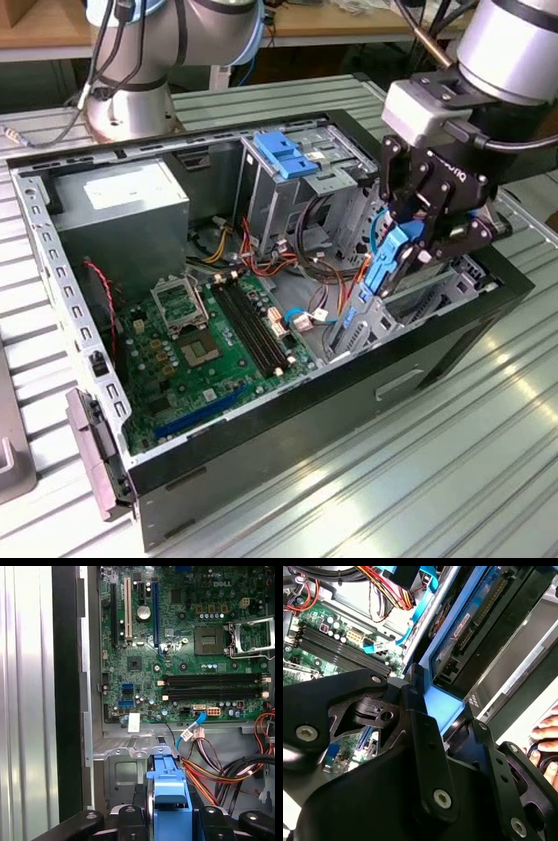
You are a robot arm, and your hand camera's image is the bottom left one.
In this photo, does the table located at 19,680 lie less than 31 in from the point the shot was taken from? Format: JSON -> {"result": true}
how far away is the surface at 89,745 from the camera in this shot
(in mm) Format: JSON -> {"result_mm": 185}
